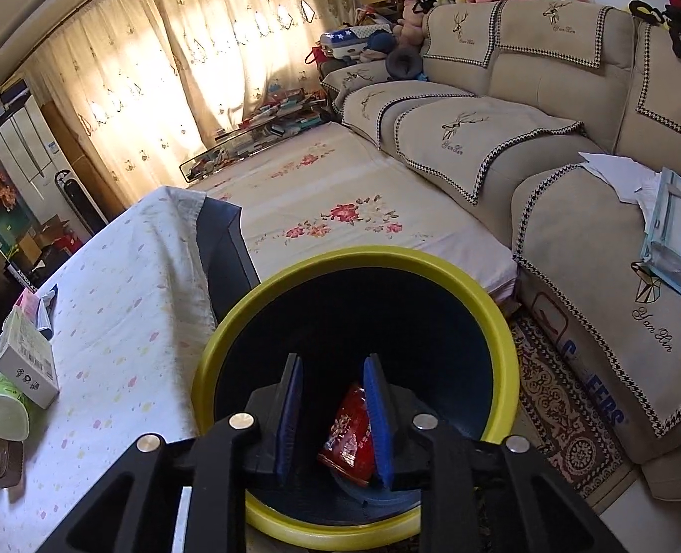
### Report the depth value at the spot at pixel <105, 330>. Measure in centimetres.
22.3 cm

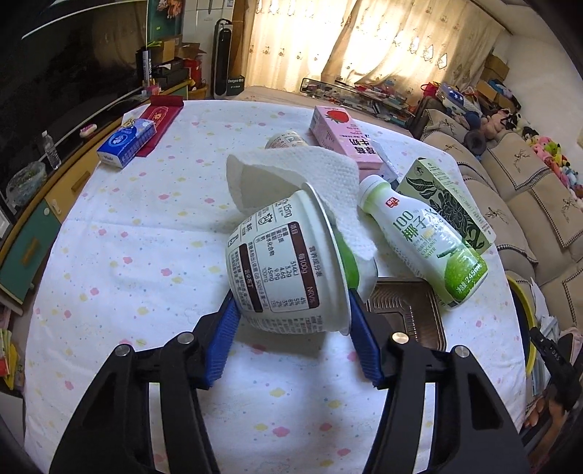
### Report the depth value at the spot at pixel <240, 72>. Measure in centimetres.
203.8 cm

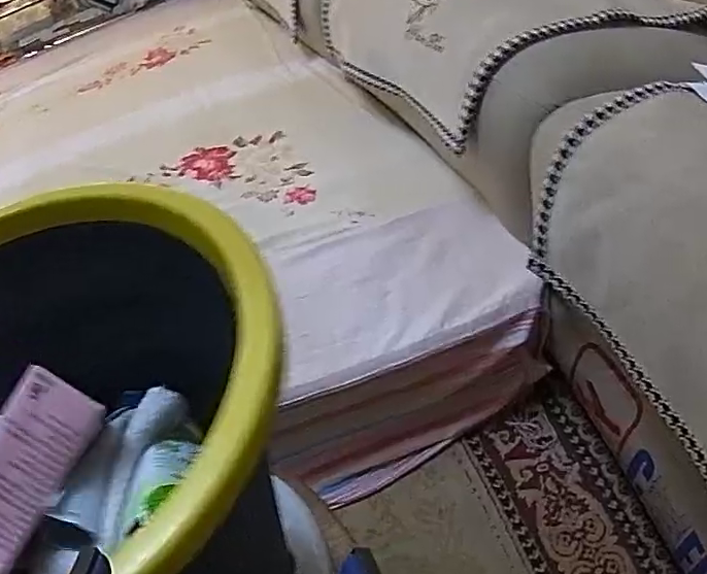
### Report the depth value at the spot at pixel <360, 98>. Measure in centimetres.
132.8 cm

